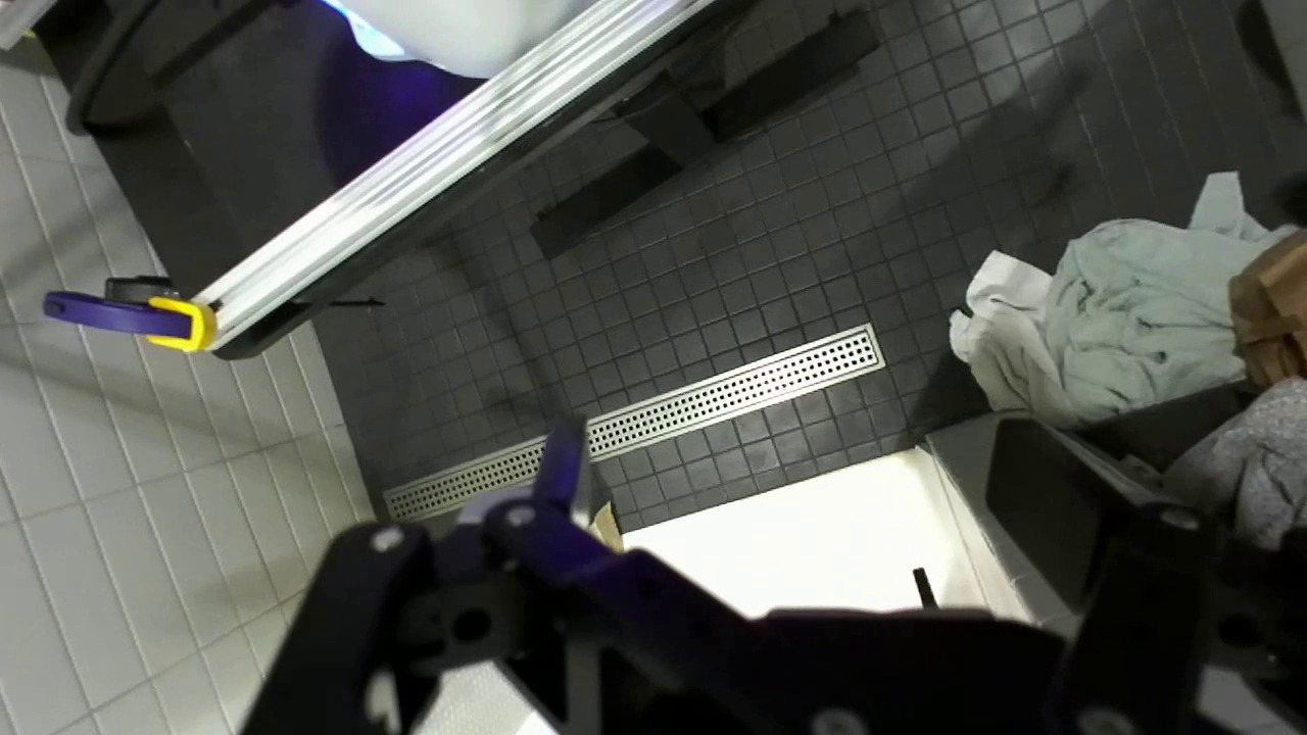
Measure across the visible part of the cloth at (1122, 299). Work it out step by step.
Physical span: about 26.4 cm
Edges: (1096, 228), (1159, 401)
Span in pixels = sqrt((1159 - 1096)^2 + (401 - 228)^2) = 184 px
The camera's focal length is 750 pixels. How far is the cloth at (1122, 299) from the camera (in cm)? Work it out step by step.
Distance from the camera = focal length * physical span / span in pixels = 750 * 26.4 / 184 = 107.6 cm
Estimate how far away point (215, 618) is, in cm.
105.9
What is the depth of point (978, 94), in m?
1.12
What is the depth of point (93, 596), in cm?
91.7
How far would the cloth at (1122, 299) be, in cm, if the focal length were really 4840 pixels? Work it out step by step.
Distance from the camera = focal length * physical span / span in pixels = 4840 * 26.4 / 184 = 694.4 cm
